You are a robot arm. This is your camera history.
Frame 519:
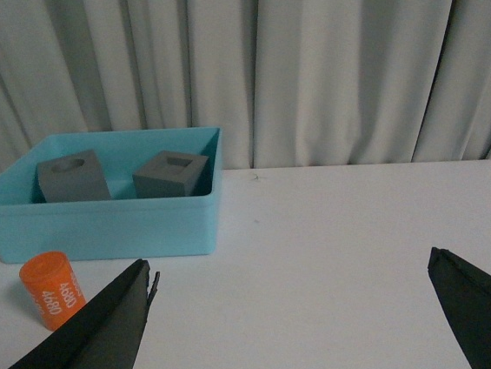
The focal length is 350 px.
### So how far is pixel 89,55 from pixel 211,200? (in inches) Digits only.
14.3

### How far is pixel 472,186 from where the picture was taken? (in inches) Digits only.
24.6

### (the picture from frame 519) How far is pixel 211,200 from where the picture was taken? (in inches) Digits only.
17.2

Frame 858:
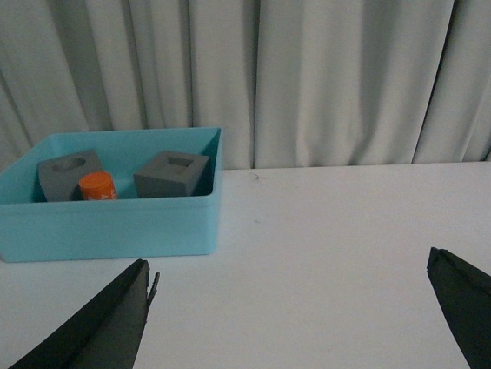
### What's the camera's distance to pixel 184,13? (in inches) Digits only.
21.6

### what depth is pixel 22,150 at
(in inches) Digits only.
26.7

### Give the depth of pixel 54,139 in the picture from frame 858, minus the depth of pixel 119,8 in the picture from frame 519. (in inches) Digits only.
3.4

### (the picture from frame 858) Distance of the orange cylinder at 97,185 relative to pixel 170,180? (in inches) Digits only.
4.1

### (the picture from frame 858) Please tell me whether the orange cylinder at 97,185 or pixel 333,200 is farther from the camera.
pixel 333,200

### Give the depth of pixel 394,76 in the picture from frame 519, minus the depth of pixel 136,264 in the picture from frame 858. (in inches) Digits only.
19.8

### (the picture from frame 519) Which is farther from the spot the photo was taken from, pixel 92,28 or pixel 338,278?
pixel 92,28

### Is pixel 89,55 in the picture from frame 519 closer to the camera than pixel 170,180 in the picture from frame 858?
No.

